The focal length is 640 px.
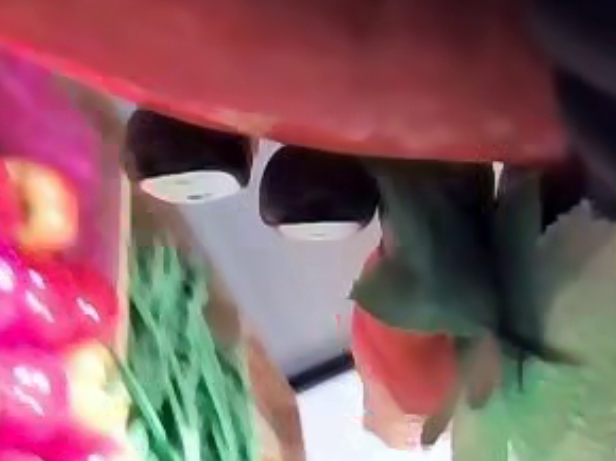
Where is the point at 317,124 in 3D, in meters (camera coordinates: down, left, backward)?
(-0.017, -0.002, -0.105)

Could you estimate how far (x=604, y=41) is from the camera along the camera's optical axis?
0.230 feet

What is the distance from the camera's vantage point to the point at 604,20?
6.9 centimetres

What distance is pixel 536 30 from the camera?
79mm

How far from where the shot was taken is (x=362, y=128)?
0.332 feet

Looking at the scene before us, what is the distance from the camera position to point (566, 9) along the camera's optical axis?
74 millimetres

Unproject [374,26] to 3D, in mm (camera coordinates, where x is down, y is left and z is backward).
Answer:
(-31, -10, -99)

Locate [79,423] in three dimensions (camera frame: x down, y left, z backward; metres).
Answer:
(0.117, 0.134, -0.435)

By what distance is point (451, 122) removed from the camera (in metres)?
0.097

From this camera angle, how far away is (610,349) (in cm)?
11.2

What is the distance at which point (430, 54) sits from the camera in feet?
0.307

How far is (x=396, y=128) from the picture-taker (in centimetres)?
10.0
